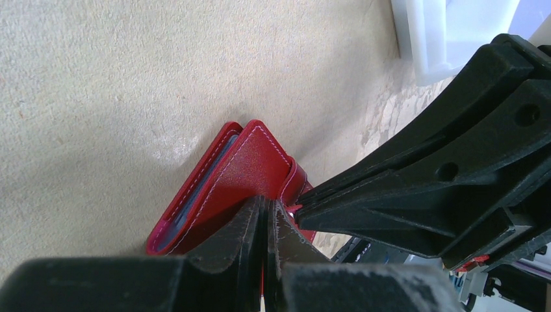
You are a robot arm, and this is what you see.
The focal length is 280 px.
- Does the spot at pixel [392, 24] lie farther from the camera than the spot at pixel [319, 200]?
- Yep
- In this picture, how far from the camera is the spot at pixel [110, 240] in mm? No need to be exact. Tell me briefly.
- The camera is 113 mm from the spot at pixel [110, 240].
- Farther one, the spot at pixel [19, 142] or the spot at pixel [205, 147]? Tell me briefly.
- The spot at pixel [205, 147] is further away.
